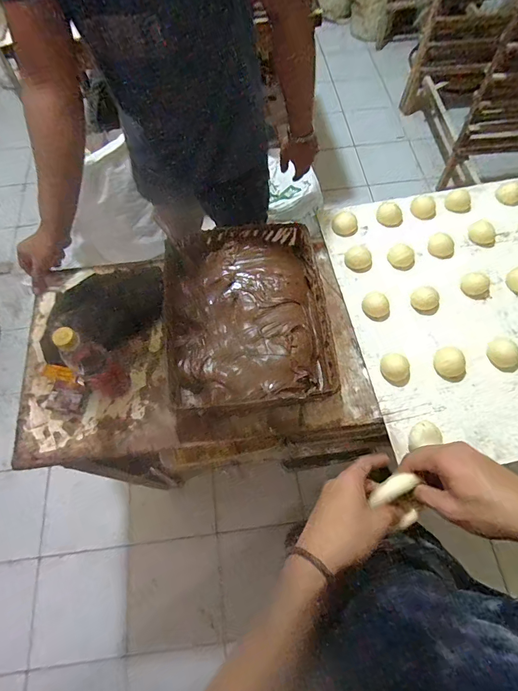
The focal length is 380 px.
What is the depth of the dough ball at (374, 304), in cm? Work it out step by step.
Endpoints: (376, 291), (376, 321)
Actual size ≈ 5.6 cm
Apparent size = 321 - 291 = 30 px
Depth = focal length · actual size / apparent size = 380 · 5.6 / 30 = 70.9 cm
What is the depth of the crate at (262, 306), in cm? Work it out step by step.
Endpoints: (250, 226), (250, 407)
Actual size ≈ 33.2 cm
Apparent size = 407 - 226 = 181 px
Depth = focal length · actual size / apparent size = 380 · 33.2 / 181 = 69.7 cm
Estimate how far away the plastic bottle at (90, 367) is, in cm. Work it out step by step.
Endpoints: (51, 337), (129, 387)
Actual size ≈ 14.6 cm
Apparent size = √((129 - 51)² + (387 - 337)²) = 93 px
Depth = focal length · actual size / apparent size = 380 · 14.6 / 93 = 59.7 cm
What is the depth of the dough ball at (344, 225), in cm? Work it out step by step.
Endpoints: (331, 224), (358, 224)
Actual size ≈ 5.6 cm
Apparent size = 358 - 331 = 27 px
Depth = focal length · actual size / apparent size = 380 · 5.6 / 27 = 78.8 cm
